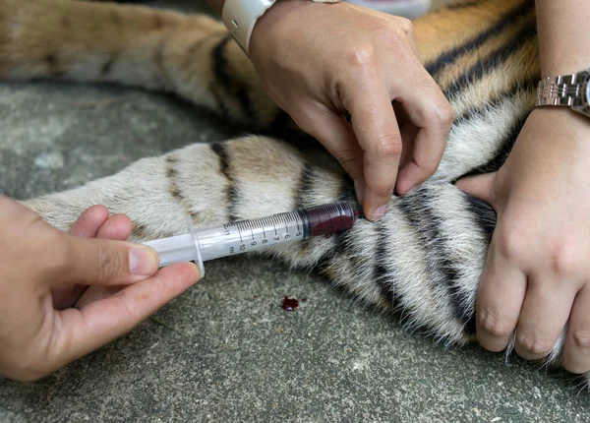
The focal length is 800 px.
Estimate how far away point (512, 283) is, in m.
0.35
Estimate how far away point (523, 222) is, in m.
0.35
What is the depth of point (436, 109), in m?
0.35
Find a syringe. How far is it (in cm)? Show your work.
Location: (254, 233)
Endpoints: (144, 243), (358, 213)
Apparent span = √((358 − 144)² + (243 − 213)²) = 216 px
Actual span ≈ 10.3 cm
Distance = focal length × actual span / apparent span = 800 × 10.3 / 216 = 38.1 cm
